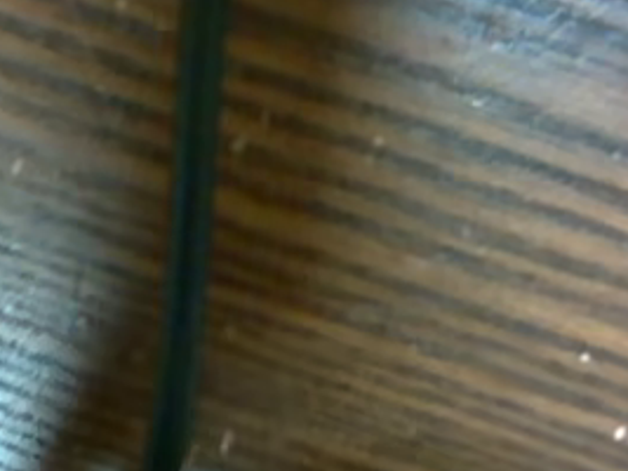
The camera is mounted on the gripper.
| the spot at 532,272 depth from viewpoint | 8.5 centimetres |
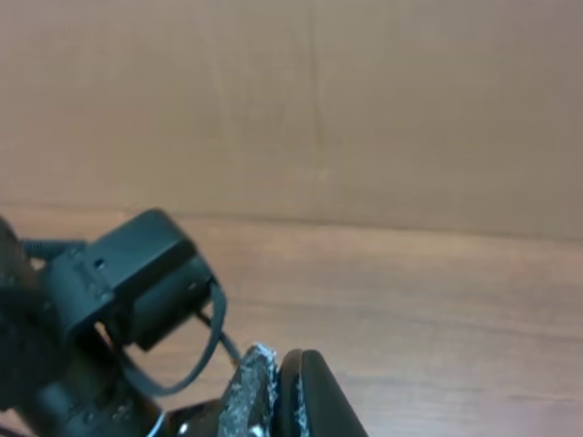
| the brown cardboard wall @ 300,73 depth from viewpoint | 61.0 centimetres |
